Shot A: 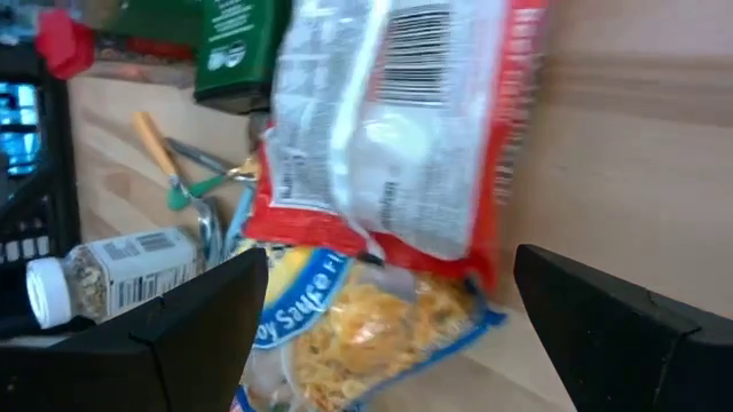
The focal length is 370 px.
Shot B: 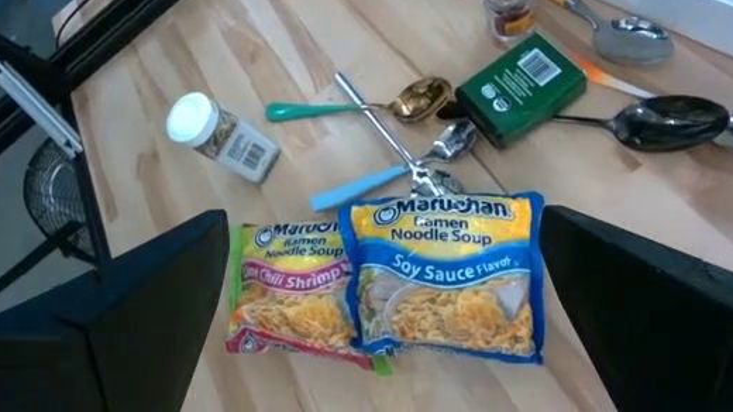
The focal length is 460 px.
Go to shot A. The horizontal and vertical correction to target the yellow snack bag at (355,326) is 1 cm left and 4 cm down.
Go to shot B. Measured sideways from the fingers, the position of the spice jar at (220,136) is 12 cm left.
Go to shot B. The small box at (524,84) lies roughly 28 cm from the fingertips.
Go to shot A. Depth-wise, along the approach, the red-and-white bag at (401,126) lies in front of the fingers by 2 cm.
